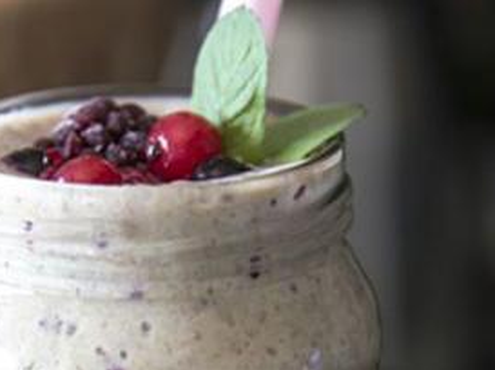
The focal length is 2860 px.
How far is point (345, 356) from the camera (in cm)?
45.9
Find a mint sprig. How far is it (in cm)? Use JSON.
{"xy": [245, 98], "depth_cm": 45.0}
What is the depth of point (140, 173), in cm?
44.9
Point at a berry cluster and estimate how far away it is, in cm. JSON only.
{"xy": [126, 147], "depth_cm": 45.5}
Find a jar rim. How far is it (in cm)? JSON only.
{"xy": [122, 198], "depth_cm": 43.4}
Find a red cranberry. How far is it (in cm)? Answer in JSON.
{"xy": [180, 146], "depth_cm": 44.8}
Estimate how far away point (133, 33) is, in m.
0.577
